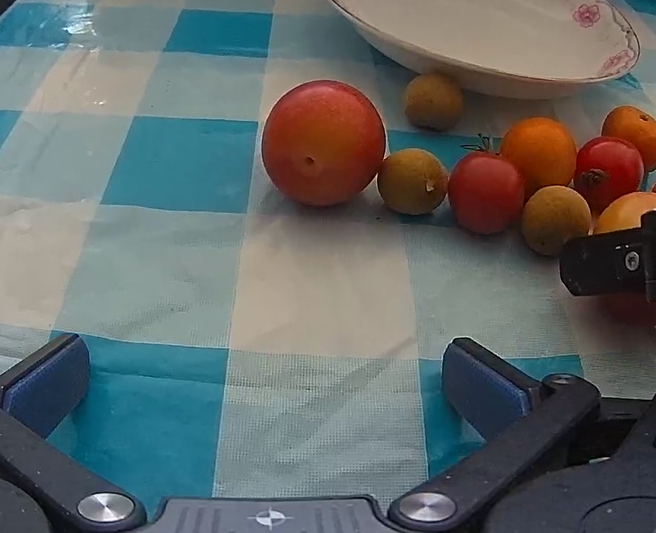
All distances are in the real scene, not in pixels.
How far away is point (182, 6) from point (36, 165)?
15.8 cm

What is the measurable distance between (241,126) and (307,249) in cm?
7.4

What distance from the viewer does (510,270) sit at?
18.8 centimetres

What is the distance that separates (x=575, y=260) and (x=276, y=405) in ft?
0.331

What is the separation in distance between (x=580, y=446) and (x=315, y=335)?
8.9cm

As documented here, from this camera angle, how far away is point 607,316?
6.89 inches

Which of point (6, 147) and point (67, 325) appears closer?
point (67, 325)

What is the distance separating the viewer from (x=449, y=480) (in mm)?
71

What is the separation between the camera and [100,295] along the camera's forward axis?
16.4 centimetres

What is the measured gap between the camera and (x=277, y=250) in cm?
18.5

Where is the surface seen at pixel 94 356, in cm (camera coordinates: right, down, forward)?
(-6.9, 2.8, 15.0)

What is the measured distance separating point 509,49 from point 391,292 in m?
0.184

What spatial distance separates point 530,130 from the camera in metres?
0.199

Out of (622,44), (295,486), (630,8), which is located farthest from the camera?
(630,8)

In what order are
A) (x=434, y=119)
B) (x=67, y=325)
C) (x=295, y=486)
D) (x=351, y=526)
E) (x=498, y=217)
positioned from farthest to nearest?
(x=434, y=119) → (x=498, y=217) → (x=67, y=325) → (x=295, y=486) → (x=351, y=526)

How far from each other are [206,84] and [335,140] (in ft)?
0.340

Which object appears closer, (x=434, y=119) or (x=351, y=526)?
(x=351, y=526)

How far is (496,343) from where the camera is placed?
6.58 inches

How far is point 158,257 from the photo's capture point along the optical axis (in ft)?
0.581

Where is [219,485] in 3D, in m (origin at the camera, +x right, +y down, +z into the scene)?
(-0.027, 0.057, 0.131)

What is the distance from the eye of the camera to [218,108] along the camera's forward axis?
0.768 ft

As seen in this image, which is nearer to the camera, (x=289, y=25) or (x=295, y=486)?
(x=295, y=486)

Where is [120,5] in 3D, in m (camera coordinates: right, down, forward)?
(-0.127, -0.162, 0.292)
